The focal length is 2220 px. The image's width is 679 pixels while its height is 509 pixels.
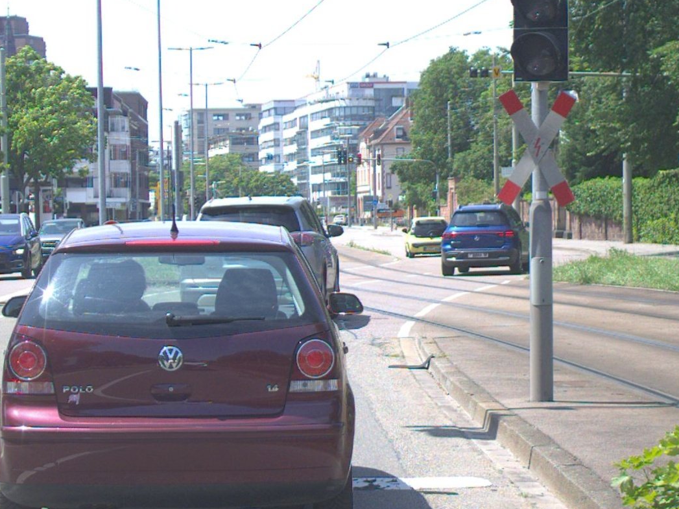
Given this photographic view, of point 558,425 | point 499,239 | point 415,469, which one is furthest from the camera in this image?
point 499,239

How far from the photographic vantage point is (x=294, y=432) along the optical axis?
9226 mm

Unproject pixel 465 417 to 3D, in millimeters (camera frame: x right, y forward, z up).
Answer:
(921, 16299, -1189)

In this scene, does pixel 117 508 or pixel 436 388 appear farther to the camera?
pixel 436 388

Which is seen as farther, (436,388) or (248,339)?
(436,388)

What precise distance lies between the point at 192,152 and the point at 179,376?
45.1 meters

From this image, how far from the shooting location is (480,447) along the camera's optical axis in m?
14.4

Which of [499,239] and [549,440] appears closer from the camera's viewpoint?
[549,440]

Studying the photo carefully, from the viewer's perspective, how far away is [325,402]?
9.28 metres

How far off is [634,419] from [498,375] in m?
4.32

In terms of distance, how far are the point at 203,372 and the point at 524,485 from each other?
3.93 metres

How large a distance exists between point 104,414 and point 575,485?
335 centimetres

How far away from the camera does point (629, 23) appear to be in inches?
2424

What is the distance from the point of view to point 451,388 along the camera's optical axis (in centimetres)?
1895

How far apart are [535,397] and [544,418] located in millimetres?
1642

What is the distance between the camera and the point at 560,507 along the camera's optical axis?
11566 mm

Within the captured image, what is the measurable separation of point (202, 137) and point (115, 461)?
39.0 meters

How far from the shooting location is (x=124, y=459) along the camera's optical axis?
895 centimetres

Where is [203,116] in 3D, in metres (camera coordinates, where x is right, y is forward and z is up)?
(-2.92, 47.52, 2.94)

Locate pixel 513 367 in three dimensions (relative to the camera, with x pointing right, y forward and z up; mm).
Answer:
(1550, 19815, -1001)

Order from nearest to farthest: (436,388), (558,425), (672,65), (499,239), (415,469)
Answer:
(415,469)
(558,425)
(436,388)
(499,239)
(672,65)

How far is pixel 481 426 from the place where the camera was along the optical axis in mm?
15765

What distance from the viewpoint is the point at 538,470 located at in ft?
42.8
